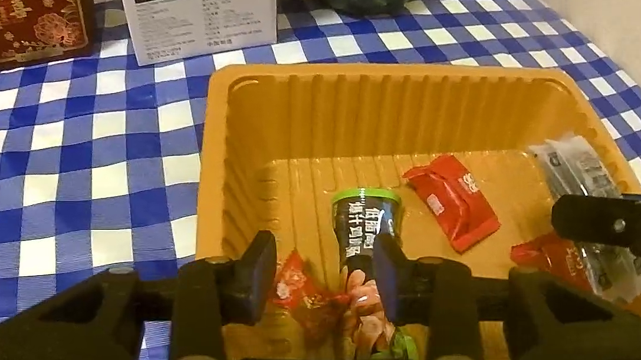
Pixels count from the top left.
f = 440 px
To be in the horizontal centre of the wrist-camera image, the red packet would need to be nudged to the left.
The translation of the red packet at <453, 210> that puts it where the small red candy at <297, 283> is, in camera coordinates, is 9.7cm to the left, 3.0cm down and 5.0cm back.
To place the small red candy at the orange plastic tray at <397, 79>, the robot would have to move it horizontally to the right in the image.
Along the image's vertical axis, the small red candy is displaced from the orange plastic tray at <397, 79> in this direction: down.
